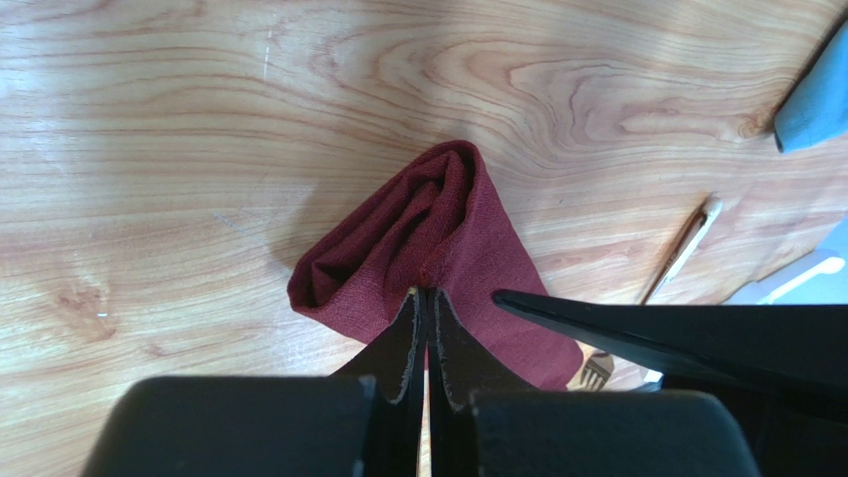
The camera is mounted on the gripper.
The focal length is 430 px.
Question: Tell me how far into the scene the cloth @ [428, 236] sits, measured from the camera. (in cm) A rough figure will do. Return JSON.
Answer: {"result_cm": 16}

